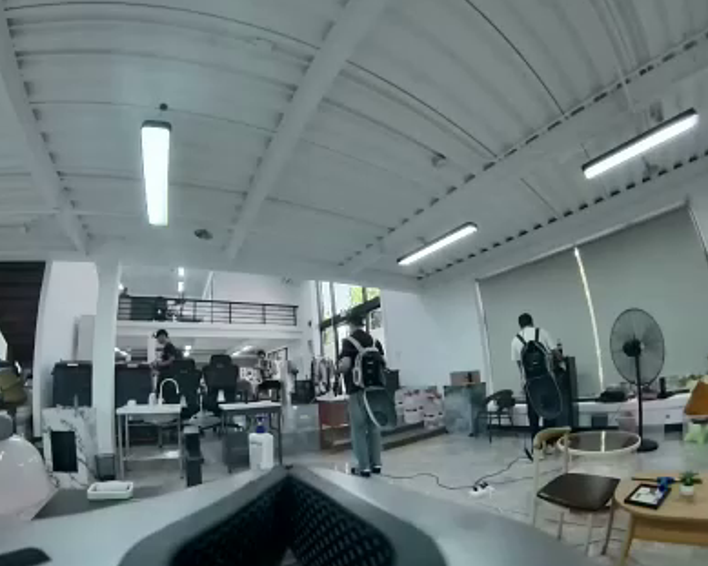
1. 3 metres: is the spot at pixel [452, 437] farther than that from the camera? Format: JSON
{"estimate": true}
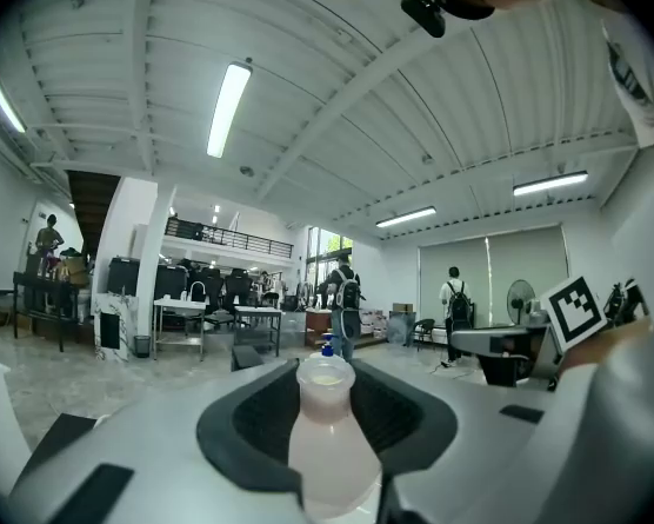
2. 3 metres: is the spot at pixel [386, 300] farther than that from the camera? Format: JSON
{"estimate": true}
